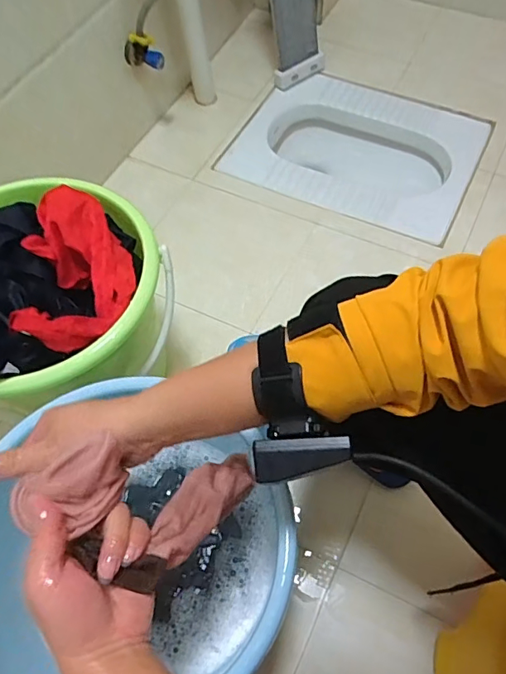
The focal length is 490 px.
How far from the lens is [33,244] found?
0.658m

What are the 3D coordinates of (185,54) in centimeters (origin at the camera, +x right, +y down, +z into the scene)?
(-14.5, -61.0, 110.9)

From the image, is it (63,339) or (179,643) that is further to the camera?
(63,339)

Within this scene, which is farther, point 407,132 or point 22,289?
point 407,132

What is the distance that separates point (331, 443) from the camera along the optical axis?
1.102 feet

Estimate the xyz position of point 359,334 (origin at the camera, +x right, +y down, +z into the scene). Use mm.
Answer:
(70, -1, 322)

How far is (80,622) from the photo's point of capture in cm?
27.1

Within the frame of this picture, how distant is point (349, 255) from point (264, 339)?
0.660 meters

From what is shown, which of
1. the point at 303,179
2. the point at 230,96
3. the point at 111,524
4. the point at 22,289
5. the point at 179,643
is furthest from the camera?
the point at 230,96

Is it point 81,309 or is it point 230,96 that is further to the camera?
point 230,96

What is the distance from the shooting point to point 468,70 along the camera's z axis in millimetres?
1180

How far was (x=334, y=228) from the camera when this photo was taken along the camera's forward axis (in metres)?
1.019

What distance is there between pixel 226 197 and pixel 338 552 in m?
0.748

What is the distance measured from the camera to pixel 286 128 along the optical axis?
4.097 feet

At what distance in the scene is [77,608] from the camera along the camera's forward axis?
0.895ft

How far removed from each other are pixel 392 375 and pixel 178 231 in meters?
0.800

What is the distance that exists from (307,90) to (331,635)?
1.126m

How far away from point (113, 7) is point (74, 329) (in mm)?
694

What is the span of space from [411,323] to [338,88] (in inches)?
41.55

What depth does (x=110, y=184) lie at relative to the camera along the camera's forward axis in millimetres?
1038

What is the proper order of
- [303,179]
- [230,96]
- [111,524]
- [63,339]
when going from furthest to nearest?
[230,96]
[303,179]
[63,339]
[111,524]

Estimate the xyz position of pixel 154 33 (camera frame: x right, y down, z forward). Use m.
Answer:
(-0.197, -0.612, 1.040)

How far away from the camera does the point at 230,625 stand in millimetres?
522
